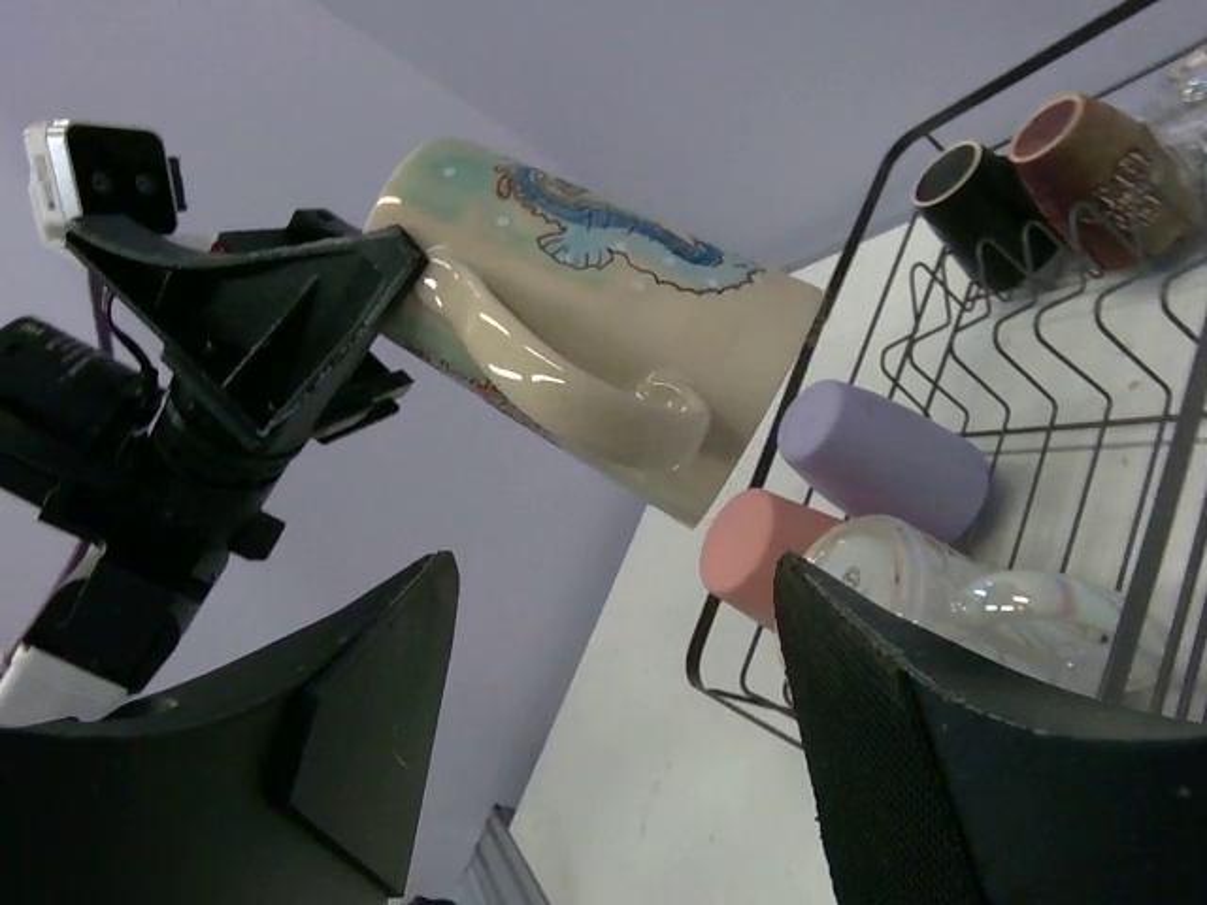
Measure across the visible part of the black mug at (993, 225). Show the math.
Real span ~ 9.7 cm
Edges: (941, 155), (1031, 276)
Span in pixels = sqrt((1031 - 941)**2 + (276 - 155)**2) = 151 px
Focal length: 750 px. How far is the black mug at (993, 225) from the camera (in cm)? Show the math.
Depth = focal length * real span / span in pixels = 750 * 9.7 / 151 = 48.2 cm
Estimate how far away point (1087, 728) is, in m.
0.06
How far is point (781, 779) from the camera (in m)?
0.50
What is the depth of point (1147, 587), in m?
0.24
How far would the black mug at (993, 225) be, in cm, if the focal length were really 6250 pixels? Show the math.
Depth = focal length * real span / span in pixels = 6250 * 9.7 / 151 = 401.5 cm
